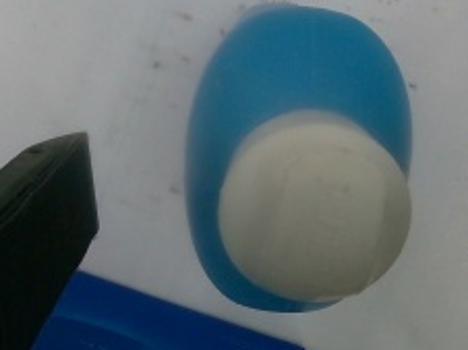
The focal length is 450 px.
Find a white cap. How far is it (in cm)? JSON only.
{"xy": [315, 201], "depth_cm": 6.7}
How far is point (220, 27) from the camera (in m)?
0.257
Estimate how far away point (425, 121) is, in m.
0.268
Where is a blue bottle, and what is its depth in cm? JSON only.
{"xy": [299, 141], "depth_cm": 7.2}
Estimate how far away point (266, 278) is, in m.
0.078
